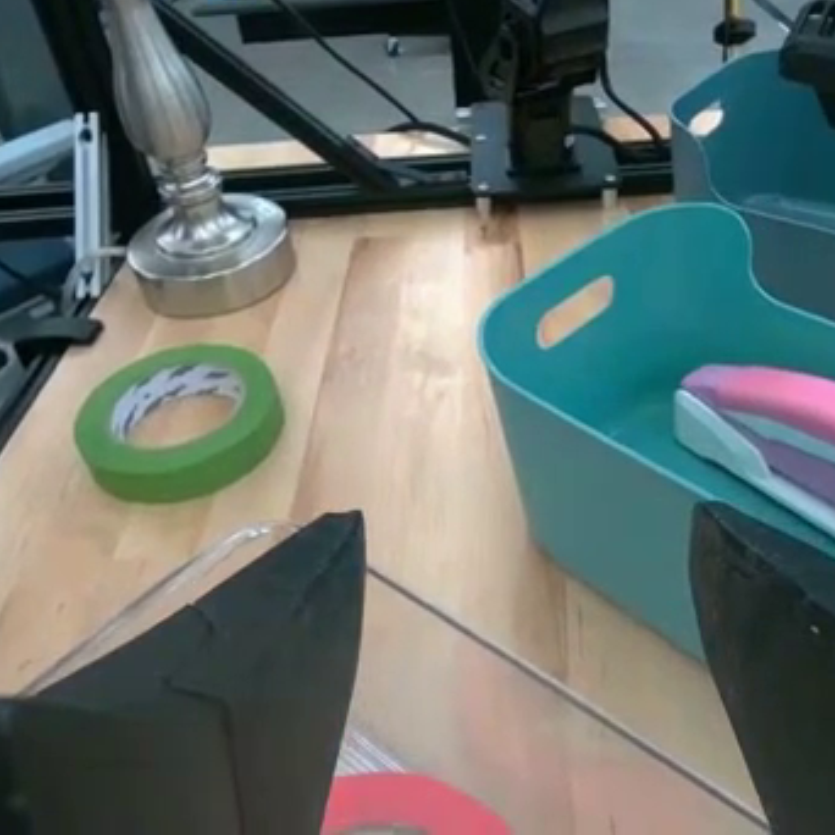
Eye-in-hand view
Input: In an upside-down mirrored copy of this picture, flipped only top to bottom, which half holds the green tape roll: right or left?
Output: left
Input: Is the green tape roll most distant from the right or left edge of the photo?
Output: right
